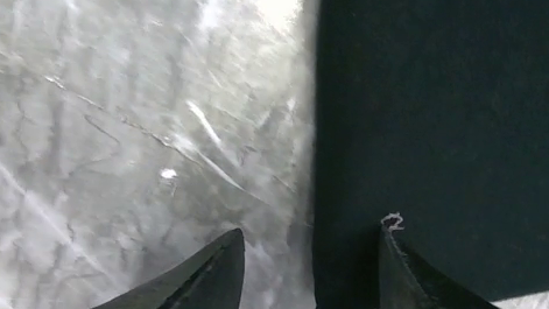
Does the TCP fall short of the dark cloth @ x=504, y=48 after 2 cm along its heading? yes
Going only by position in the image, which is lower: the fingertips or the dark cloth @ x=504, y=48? In the image, the fingertips appear lower than the dark cloth @ x=504, y=48.
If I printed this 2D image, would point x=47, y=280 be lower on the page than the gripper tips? Yes.
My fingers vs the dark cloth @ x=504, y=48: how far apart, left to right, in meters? About 0.061 m to the right, I think.
